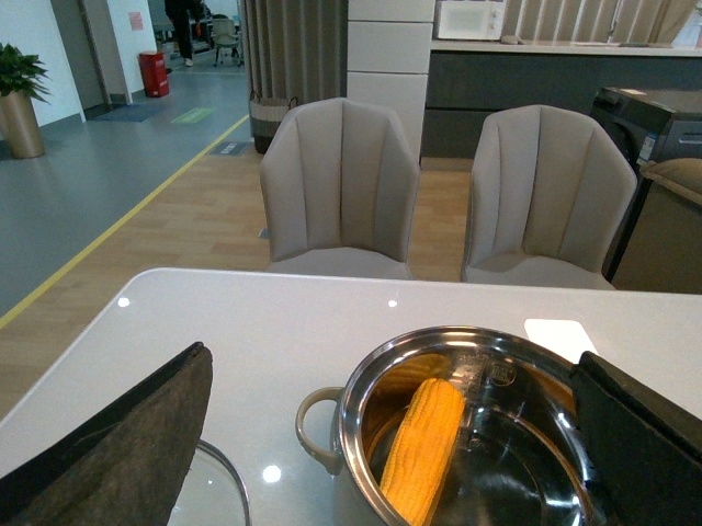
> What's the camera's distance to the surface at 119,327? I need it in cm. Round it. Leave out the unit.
68
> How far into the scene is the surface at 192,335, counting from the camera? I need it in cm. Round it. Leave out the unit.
66
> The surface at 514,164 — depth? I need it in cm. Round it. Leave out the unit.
134
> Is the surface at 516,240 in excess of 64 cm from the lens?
Yes.
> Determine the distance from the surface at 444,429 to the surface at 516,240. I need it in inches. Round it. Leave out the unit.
47
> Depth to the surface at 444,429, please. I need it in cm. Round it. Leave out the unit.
40
